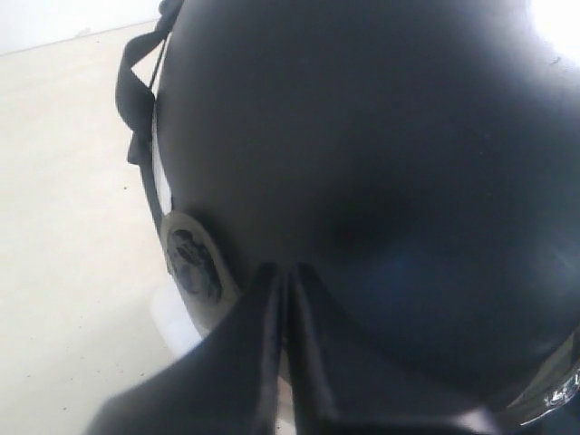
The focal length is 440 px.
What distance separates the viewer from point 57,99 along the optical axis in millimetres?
564

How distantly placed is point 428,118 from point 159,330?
41.1cm

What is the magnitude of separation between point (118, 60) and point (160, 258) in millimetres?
311

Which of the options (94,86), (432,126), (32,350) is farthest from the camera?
(94,86)

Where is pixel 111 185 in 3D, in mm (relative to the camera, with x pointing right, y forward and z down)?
(-205, 520, -14)

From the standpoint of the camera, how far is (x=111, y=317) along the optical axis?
44.1 centimetres

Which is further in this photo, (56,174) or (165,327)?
(56,174)

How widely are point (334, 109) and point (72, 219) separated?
1.474 feet

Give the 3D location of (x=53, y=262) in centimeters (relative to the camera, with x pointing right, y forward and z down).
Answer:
(-23.6, 45.4, 6.6)

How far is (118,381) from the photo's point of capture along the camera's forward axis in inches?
16.26

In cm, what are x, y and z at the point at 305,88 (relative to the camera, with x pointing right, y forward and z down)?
(0.5, 11.2, -2.7)

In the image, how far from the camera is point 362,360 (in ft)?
0.23

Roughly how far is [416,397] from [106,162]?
0.53 metres

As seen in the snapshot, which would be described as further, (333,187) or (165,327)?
(165,327)

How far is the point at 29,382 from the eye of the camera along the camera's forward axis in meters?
0.39

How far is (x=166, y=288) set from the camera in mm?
469

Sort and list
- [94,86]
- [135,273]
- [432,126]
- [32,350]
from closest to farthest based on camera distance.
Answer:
[432,126]
[32,350]
[135,273]
[94,86]

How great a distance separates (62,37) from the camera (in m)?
0.61

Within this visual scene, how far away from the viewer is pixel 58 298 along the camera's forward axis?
17.19 inches

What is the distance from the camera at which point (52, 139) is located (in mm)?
530

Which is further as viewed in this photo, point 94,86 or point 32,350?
point 94,86

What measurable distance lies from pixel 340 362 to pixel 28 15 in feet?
2.08
